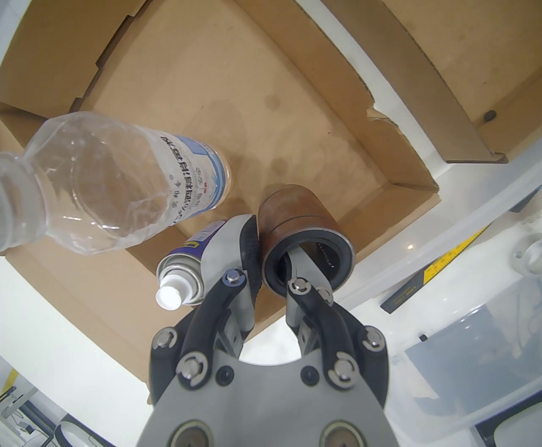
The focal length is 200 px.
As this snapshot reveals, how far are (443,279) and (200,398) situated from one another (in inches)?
10.82

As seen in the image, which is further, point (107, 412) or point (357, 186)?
point (107, 412)

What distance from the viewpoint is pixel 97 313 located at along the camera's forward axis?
0.288 metres

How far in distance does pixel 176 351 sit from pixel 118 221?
0.195 ft

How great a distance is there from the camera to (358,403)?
0.053 metres

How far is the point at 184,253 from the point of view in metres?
0.138

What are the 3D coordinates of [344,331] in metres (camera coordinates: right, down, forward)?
(0.028, 0.036, 0.072)

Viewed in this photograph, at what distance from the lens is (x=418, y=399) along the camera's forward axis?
0.904 feet

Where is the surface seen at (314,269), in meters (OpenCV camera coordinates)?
(0.025, 0.020, 0.107)

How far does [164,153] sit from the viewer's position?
10.5 centimetres

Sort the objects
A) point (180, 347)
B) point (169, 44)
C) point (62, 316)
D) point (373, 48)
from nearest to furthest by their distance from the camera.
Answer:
point (180, 347), point (373, 48), point (169, 44), point (62, 316)

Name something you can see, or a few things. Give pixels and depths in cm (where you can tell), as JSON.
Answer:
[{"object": "clear water bottle", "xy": [109, 182]}, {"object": "spray can", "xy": [182, 274], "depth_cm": 13.2}, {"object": "brown metal bushing", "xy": [302, 230], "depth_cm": 11.0}]

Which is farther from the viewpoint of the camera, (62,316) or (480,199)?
(62,316)

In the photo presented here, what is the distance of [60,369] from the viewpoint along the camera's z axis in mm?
369

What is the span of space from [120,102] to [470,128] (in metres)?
0.306

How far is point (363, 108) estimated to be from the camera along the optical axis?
5.46 inches

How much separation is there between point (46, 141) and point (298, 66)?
185 mm

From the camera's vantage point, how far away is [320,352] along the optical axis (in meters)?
0.067
